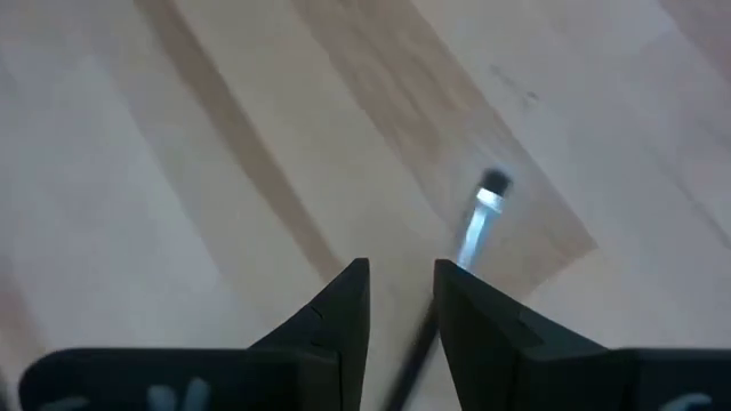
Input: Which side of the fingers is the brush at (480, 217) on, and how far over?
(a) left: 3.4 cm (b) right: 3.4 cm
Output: (b) right: 3.4 cm
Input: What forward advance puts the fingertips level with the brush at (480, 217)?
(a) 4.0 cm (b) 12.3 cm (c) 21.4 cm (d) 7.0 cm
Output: (a) 4.0 cm
